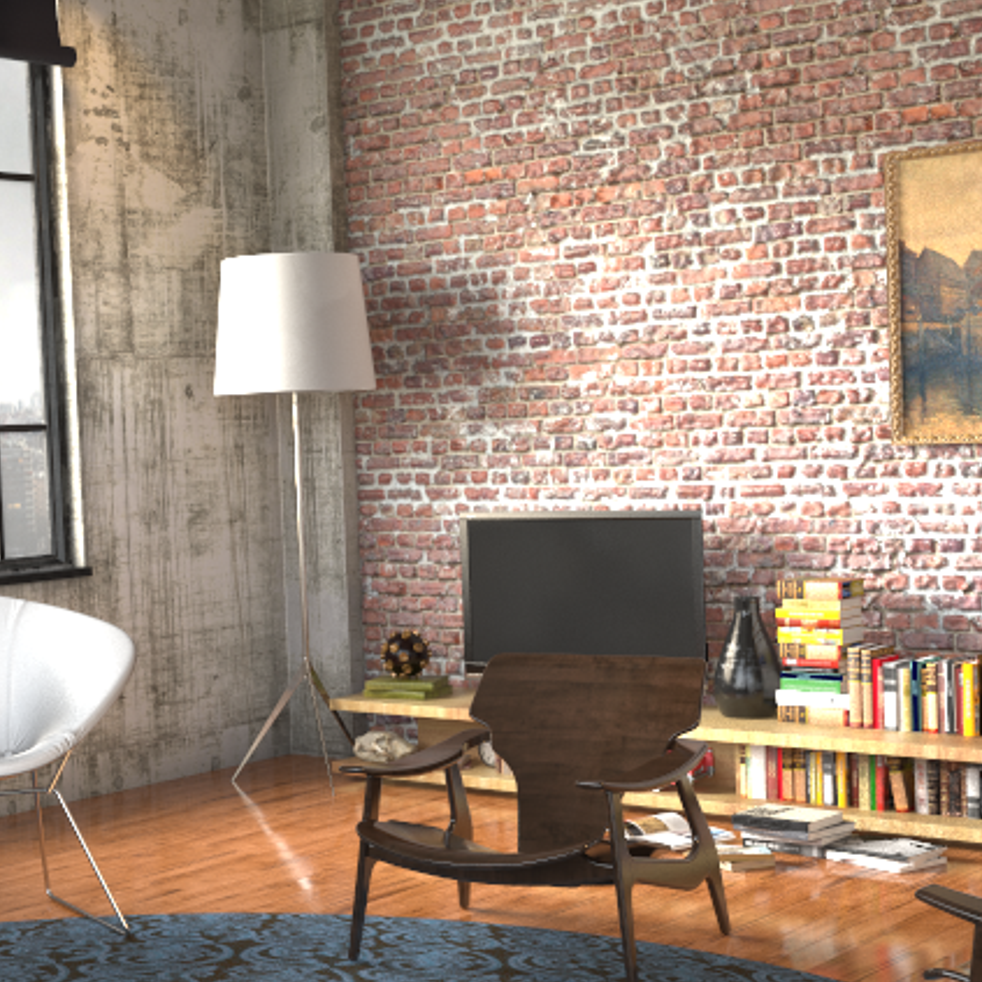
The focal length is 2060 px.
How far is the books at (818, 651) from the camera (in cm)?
762.9
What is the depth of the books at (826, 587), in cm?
762.3
